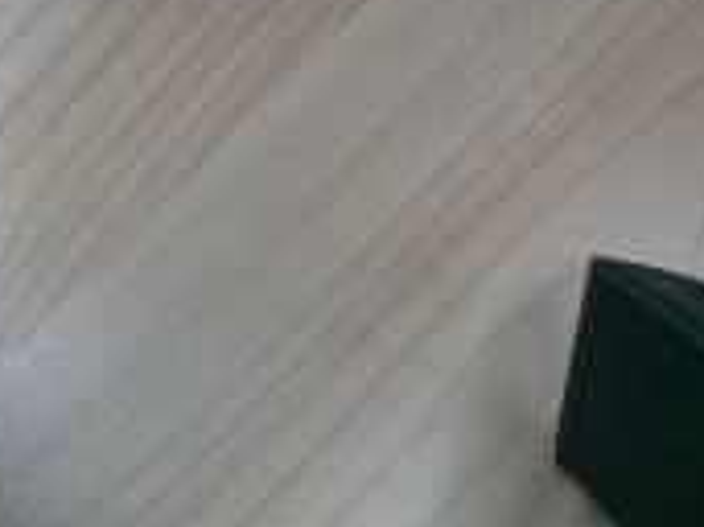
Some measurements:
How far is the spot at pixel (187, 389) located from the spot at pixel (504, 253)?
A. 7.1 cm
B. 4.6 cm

B.

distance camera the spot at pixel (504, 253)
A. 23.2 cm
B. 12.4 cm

B.

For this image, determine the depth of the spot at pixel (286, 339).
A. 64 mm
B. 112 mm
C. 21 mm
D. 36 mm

B.

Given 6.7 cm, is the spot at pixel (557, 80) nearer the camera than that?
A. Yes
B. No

B.

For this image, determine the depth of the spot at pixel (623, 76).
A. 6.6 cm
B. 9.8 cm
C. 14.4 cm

C.

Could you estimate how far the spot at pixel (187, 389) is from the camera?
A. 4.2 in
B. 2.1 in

A.

